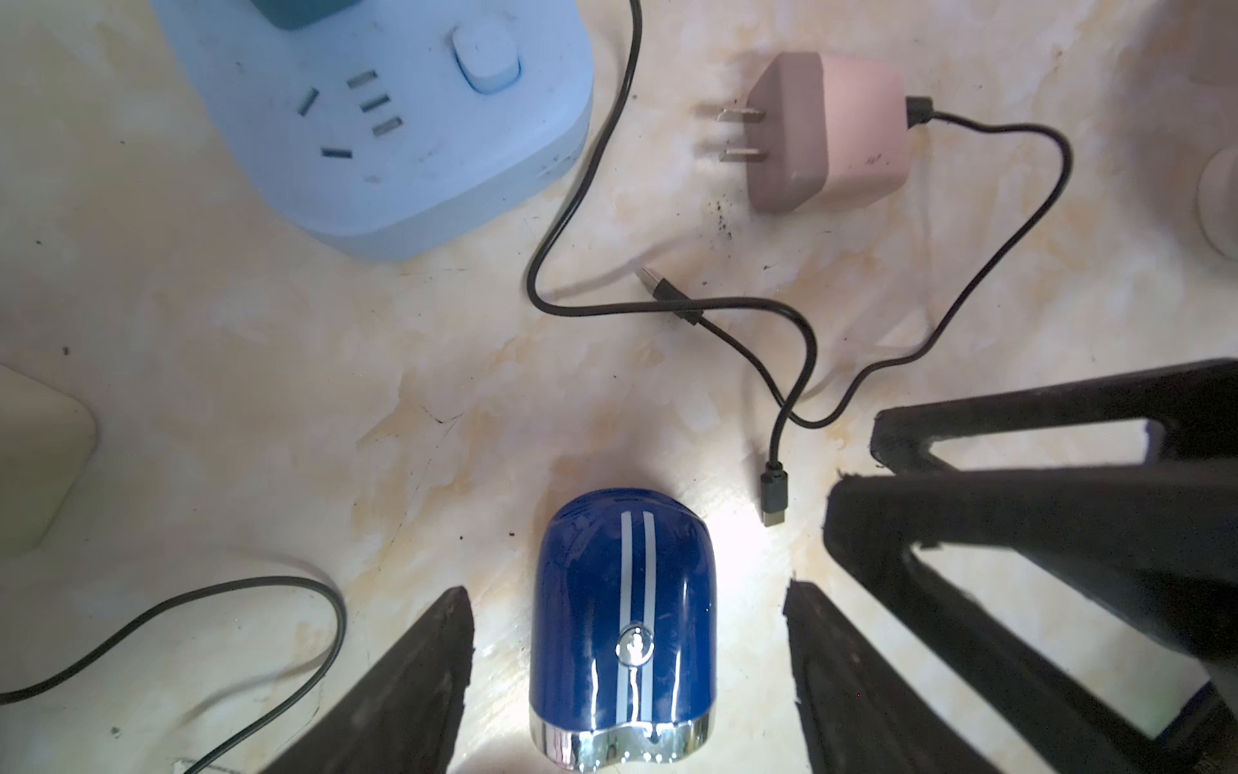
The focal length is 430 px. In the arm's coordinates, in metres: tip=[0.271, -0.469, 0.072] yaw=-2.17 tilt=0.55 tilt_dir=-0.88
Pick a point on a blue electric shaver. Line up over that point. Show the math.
Blue electric shaver: pixel (626, 629)
Going straight down, the gripper lands at: (606, 571)
Error right in the picture ~ 0.005 m
Error up in the picture ~ -0.015 m
Picture right, in the arm's axes = (cos(yaw), sin(yaw)) = (cos(-2.17), sin(-2.17)) = (-0.564, -0.826)
Picture up, in the arm's axes = (-sin(yaw), cos(yaw)) = (0.826, -0.564)
Move = error right * picture right + error up * picture up = 0.005 * (-0.564, -0.826) + (-0.015) * (0.826, -0.564) = (-0.015, 0.004) m
Goal = tip + move = (0.271, -0.469) + (-0.015, 0.004) = (0.256, -0.465) m
Distance to move = sqrt((-0.015)**2 + 0.004**2) = 0.016 m
Lined up to begin with (within 0.02 m)? 0.016 < 0.02, so yes
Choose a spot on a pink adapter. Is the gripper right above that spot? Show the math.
Pink adapter: pixel (830, 131)
Going straight down, the gripper lands at: (606, 571)
Error right in the picture ~ 0.072 m
Error up in the picture ~ 0.125 m
Picture right, in the arm's axes = (cos(yaw), sin(yaw)) = (cos(-2.17), sin(-2.17)) = (-0.564, -0.826)
Picture up, in the arm's axes = (-sin(yaw), cos(yaw)) = (0.826, -0.564)
Move = error right * picture right + error up * picture up = 0.072 * (-0.564, -0.826) + 0.125 * (0.826, -0.564) = (0.063, -0.130) m
Goal = tip + move = (0.271, -0.469) + (0.063, -0.130) = (0.334, -0.599) m
Distance to move = sqrt(0.063**2 + (-0.130)**2) = 0.144 m
Lined up (within 0.02 m)? 0.144 >= 0.02, so no
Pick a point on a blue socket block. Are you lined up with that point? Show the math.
Blue socket block: pixel (374, 113)
Going straight down, the gripper lands at: (606, 571)
Error right in the picture ~ -0.061 m
Error up in the picture ~ 0.116 m
Picture right, in the arm's axes = (cos(yaw), sin(yaw)) = (cos(-2.17), sin(-2.17)) = (-0.564, -0.826)
Picture up, in the arm's axes = (-sin(yaw), cos(yaw)) = (0.826, -0.564)
Move = error right * picture right + error up * picture up = -0.061 * (-0.564, -0.826) + 0.116 * (0.826, -0.564) = (0.130, -0.015) m
Goal = tip + move = (0.271, -0.469) + (0.130, -0.015) = (0.401, -0.484) m
Distance to move = sqrt(0.130**2 + (-0.015)**2) = 0.131 m
Lined up (within 0.02 m)? 0.131 >= 0.02, so no
